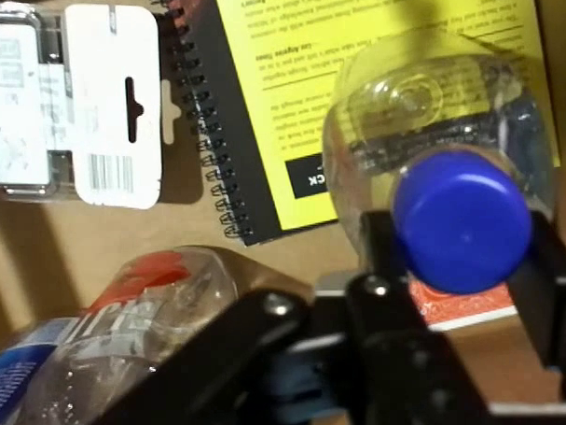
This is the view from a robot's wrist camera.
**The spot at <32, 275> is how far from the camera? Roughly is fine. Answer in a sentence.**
The range from the camera to the spot at <32, 275> is 40 cm.

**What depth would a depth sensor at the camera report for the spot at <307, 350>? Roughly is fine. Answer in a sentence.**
The spot at <307, 350> appears at a camera distance of 12 cm.

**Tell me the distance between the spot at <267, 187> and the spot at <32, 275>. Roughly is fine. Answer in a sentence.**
distance from the spot at <267, 187> to the spot at <32, 275> is roughly 15 cm

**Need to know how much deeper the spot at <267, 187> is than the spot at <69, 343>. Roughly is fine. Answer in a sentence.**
With the spot at <69, 343> set to zero depth, the spot at <267, 187> sits at 7 cm.

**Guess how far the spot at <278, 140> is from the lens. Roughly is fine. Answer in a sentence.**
From the lens, the spot at <278, 140> is about 33 cm away.

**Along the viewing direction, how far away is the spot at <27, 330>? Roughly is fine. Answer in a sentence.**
From where the picture was taken, the spot at <27, 330> is about 41 cm away.

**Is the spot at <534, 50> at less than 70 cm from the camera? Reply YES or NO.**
YES

